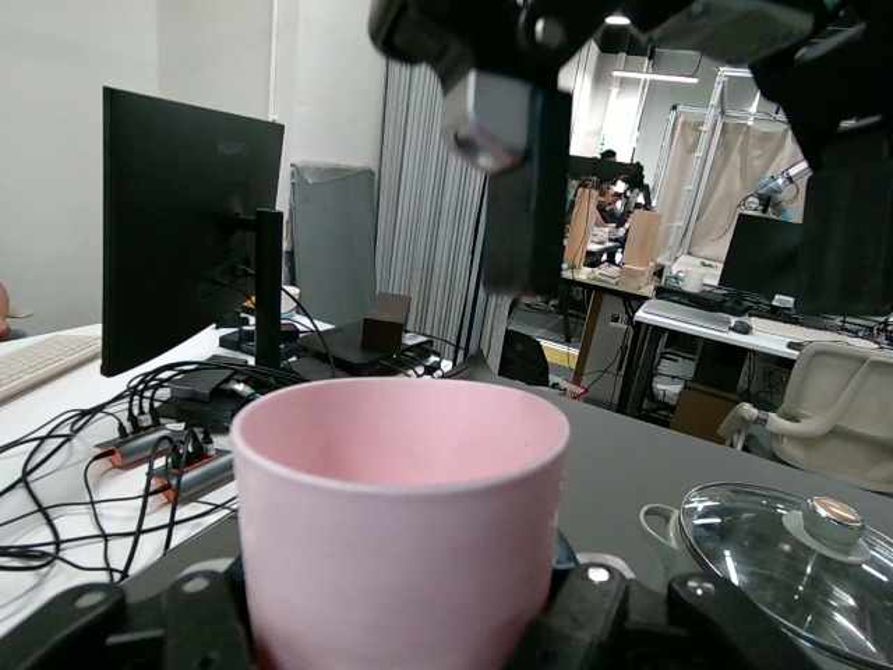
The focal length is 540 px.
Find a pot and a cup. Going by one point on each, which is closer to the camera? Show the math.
Pot: pixel (807, 559), depth ~ 46.0 cm
Cup: pixel (398, 499), depth ~ 8.0 cm
Compare the depths: 8.0 < 46.0
Answer: cup
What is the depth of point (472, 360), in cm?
118.4
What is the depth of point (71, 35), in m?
1.918
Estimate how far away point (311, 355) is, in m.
1.033
